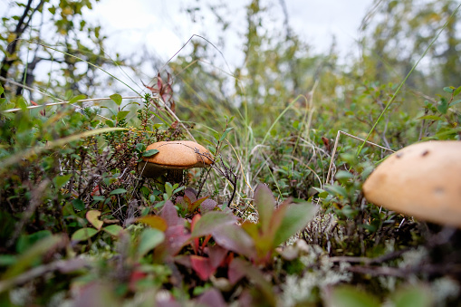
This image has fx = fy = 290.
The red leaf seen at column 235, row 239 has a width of 1.7 cm.
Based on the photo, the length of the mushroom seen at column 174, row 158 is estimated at 7.4 cm.
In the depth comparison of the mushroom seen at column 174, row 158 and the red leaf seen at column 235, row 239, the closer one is the red leaf.
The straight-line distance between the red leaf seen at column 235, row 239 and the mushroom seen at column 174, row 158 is 12.8 cm.
